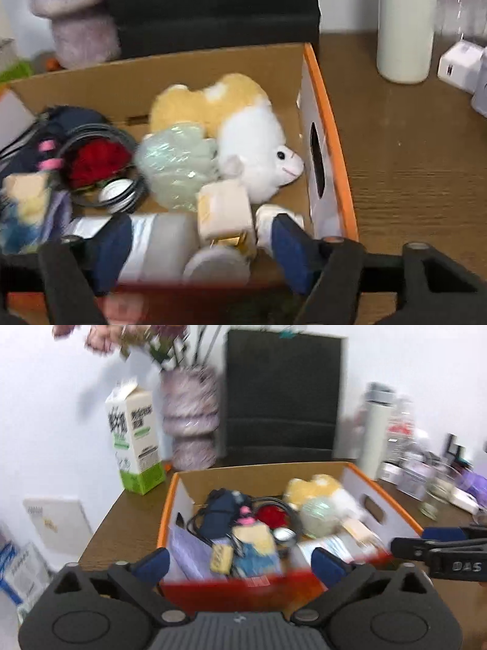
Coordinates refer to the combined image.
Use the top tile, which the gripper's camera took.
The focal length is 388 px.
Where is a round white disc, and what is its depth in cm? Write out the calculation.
Position in the image: (215, 266)
Endpoints: (186, 264), (249, 264)
Size in pixels = 249 - 186 = 63 px
Actual size: about 3.4 cm
Distance from the camera = focal length * actual size / size in pixels = 388 * 3.4 / 63 = 20.9 cm
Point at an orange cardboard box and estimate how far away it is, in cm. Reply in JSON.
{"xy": [336, 159], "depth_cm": 21.0}
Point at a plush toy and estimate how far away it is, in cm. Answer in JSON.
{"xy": [254, 139], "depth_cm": 27.4}
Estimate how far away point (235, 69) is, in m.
0.349
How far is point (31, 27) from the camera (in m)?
0.645
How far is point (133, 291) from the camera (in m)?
0.175
